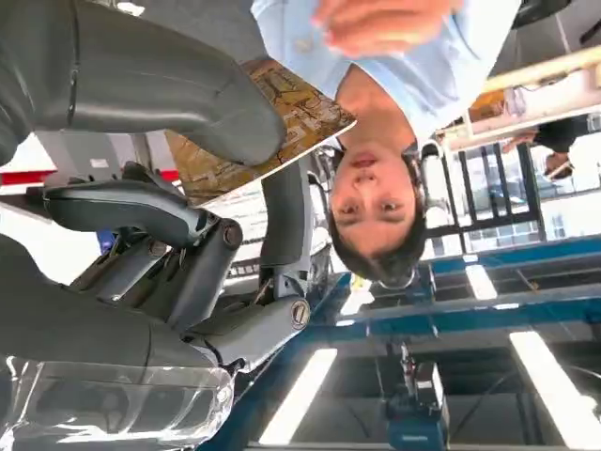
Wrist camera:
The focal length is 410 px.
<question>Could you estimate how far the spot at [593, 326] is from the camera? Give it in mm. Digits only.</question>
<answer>3744</answer>
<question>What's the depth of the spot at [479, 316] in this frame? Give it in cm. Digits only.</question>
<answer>403.5</answer>
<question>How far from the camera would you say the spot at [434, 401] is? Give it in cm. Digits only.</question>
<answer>195.0</answer>
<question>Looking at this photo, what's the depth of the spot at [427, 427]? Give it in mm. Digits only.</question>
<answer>1914</answer>
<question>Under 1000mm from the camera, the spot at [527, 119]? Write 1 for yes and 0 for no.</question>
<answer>0</answer>
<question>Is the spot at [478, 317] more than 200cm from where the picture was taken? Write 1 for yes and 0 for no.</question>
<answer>1</answer>
